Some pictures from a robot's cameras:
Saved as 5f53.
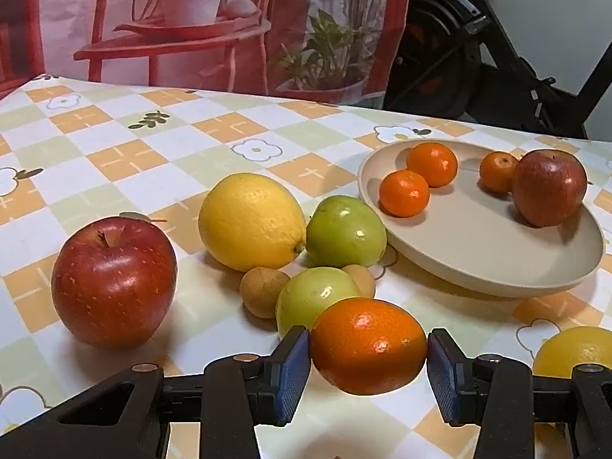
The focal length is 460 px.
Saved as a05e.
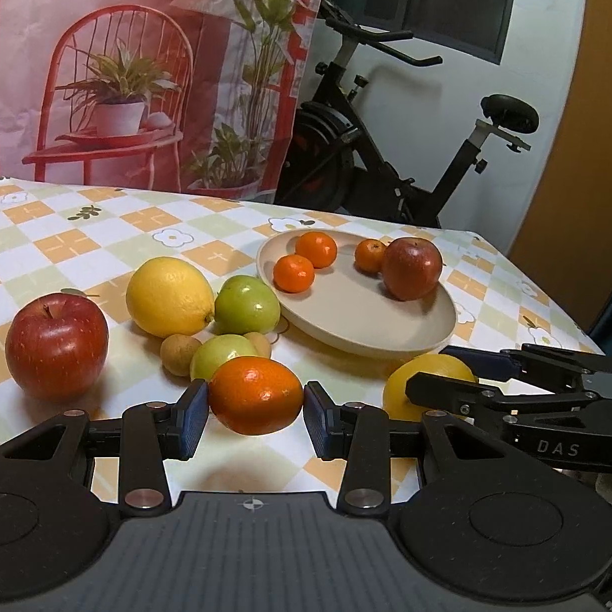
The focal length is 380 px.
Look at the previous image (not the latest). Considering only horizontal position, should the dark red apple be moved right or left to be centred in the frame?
right

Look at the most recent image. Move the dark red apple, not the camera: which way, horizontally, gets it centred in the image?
left

